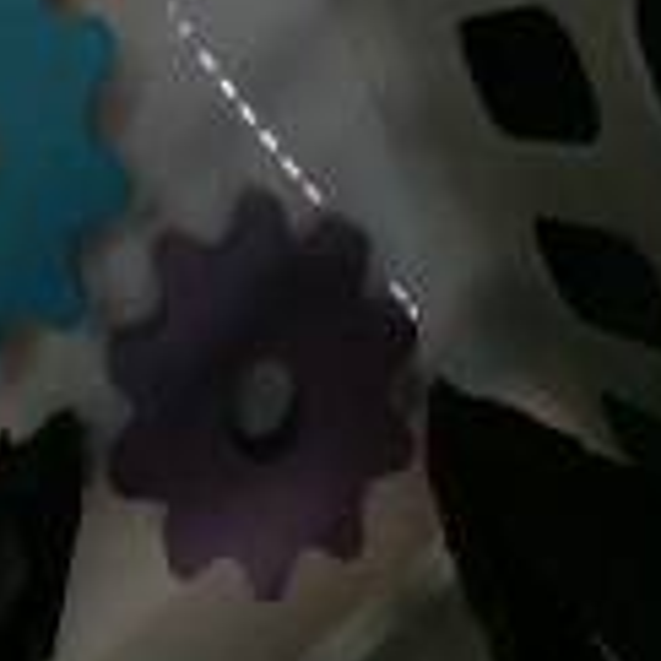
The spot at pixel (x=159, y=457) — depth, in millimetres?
I'd estimate 143 millimetres.
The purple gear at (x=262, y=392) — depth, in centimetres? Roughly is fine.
Roughly 15 centimetres from the viewpoint.
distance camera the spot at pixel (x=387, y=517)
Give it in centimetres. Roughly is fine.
The depth is 16 centimetres.
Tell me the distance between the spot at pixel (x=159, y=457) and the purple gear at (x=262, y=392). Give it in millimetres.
Straight line: 20 millimetres.
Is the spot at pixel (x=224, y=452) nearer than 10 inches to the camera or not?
Yes
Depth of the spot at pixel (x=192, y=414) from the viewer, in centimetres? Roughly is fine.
Estimated at 14 centimetres.
